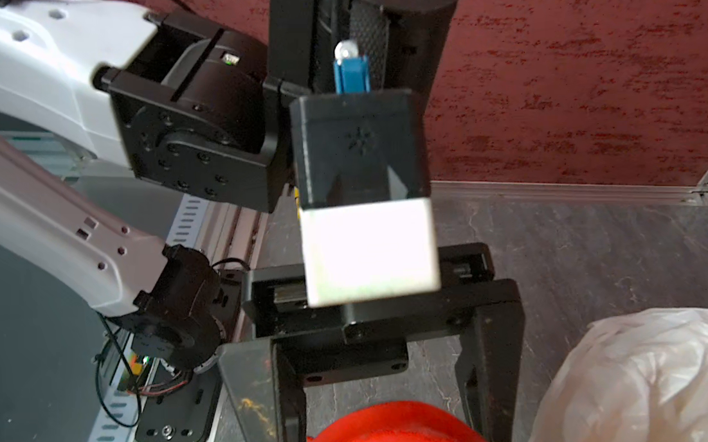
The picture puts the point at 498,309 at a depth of 15.7 centimetres.
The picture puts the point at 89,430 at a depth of 49.3 centimetres.
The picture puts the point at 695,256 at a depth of 54.5 centimetres.
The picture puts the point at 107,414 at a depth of 50.2 centimetres.
